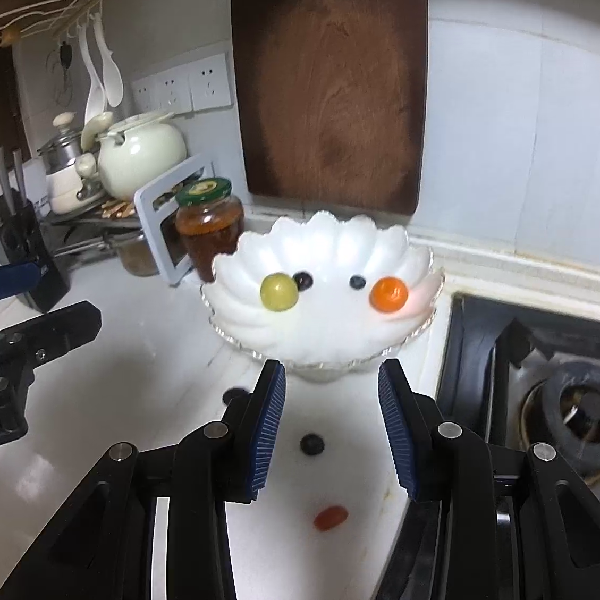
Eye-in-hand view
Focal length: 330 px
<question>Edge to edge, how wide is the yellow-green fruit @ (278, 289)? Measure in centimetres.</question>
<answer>4.7 centimetres</answer>
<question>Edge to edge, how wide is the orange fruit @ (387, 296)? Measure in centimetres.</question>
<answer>4.7 centimetres</answer>
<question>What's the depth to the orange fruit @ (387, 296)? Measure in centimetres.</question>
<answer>38.3 centimetres</answer>
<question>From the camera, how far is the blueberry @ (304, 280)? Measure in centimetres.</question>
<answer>43.3 centimetres</answer>
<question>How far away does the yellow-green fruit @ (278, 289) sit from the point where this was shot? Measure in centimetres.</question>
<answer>39.5 centimetres</answer>
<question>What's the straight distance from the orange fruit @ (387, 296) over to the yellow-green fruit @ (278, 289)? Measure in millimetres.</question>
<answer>131 millimetres</answer>
